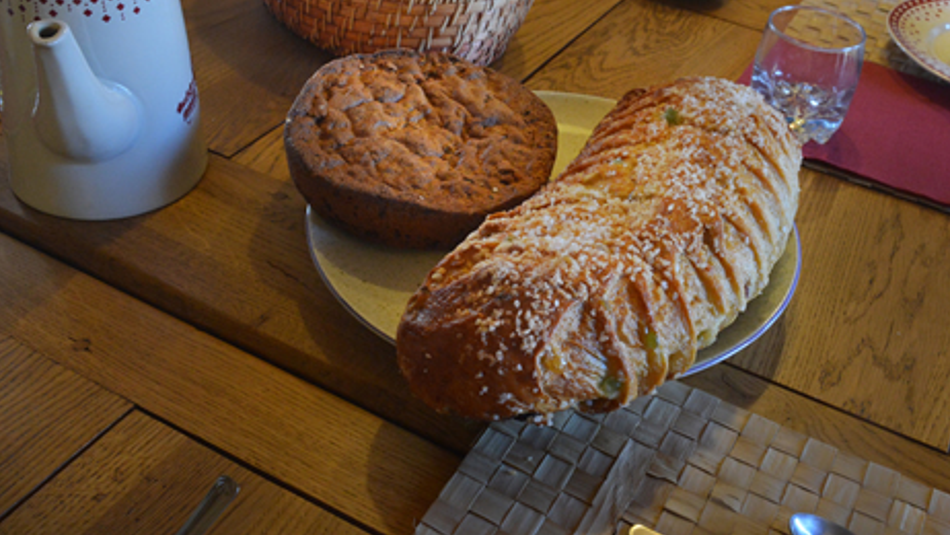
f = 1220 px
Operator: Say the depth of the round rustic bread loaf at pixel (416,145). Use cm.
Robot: 83.4
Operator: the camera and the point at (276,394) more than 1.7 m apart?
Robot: No.
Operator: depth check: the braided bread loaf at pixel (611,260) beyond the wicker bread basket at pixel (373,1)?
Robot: No.
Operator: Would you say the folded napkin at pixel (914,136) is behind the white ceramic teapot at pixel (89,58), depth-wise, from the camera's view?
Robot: Yes.
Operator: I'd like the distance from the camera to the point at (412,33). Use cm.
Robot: 97.3
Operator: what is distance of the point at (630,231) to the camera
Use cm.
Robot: 71.2
